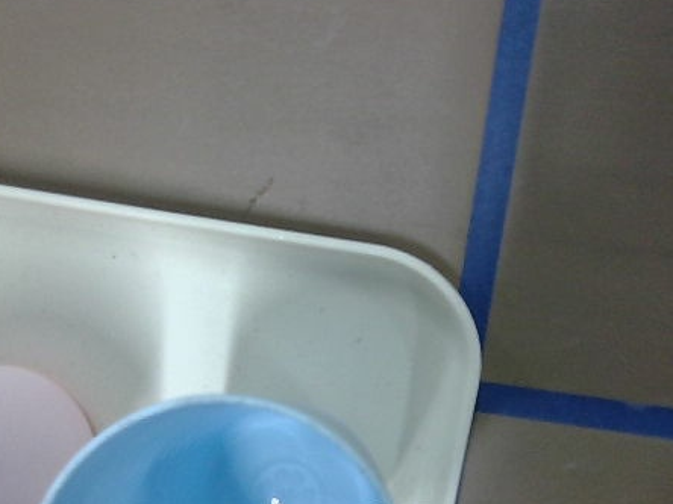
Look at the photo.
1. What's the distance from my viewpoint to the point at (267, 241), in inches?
8.4
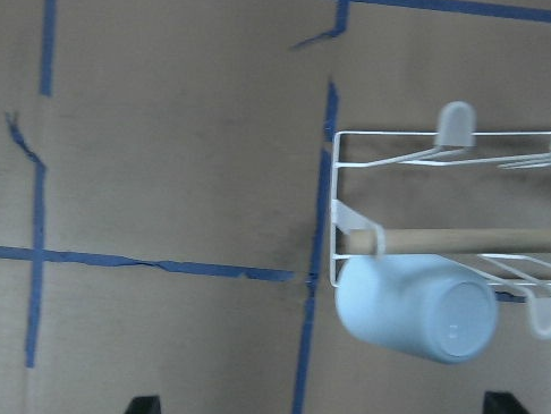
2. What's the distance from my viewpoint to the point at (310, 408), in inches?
18.5
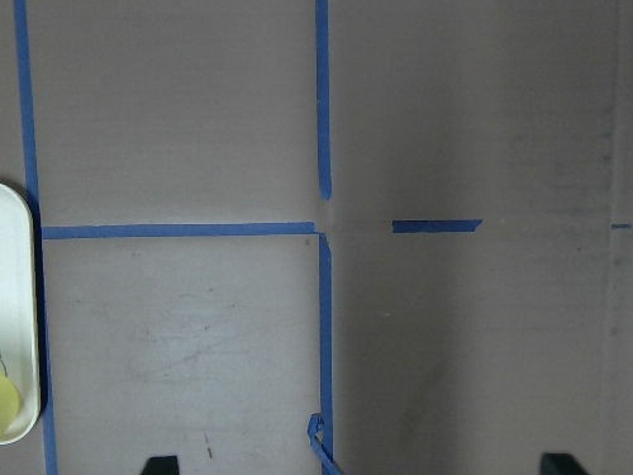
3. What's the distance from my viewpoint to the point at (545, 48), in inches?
18.6
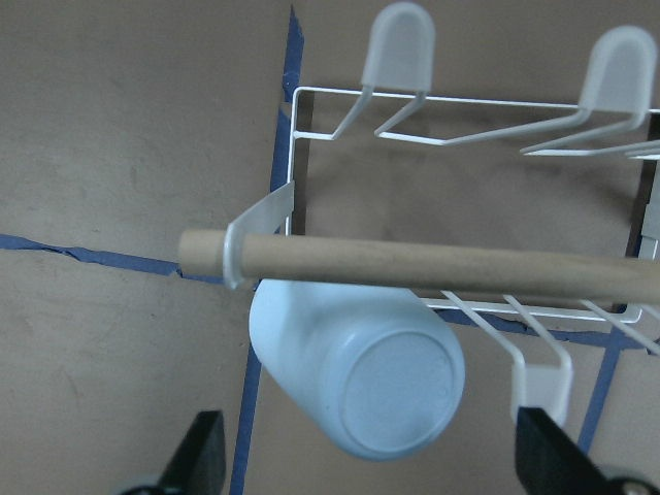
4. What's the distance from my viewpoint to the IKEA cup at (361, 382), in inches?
6.1
